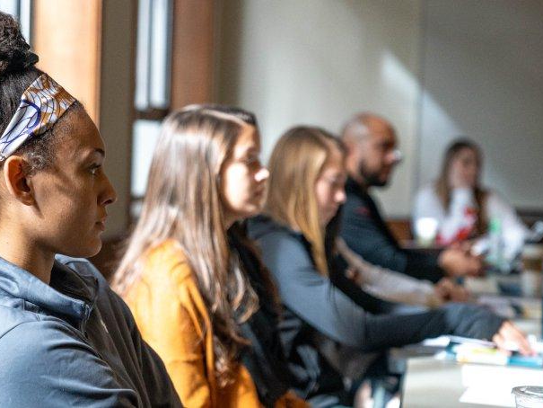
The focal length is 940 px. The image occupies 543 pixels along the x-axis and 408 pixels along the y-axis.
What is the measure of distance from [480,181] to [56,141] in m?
5.59

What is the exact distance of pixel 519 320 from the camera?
2.81m

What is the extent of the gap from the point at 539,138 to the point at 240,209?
4.79 metres

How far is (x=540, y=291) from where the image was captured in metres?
3.42

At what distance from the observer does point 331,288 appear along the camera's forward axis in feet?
7.87

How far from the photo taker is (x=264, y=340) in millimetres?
2121

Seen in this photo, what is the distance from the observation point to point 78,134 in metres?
1.15

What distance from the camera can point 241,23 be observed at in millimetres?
6388

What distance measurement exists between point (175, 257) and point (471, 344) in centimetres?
82

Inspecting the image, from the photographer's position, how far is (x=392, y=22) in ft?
21.0

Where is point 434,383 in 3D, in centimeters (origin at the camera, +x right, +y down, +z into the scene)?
(33, 37, 192)

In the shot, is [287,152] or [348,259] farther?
[348,259]

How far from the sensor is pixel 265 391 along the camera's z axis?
80.4 inches

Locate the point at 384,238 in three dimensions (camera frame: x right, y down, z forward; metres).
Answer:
(0.47, 0.14, 3.90)

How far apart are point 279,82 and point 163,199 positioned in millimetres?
4505

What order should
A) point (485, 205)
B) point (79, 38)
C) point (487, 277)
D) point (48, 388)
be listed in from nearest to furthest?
point (48, 388) < point (79, 38) < point (487, 277) < point (485, 205)

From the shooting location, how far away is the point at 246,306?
6.68 feet

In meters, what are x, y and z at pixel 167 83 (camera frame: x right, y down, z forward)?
(-0.62, -0.72, 5.54)

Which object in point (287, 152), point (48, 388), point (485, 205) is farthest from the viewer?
point (485, 205)

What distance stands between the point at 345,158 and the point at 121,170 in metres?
1.15

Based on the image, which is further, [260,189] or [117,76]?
[117,76]

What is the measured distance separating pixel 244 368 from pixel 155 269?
0.99 feet

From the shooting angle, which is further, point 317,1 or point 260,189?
point 317,1
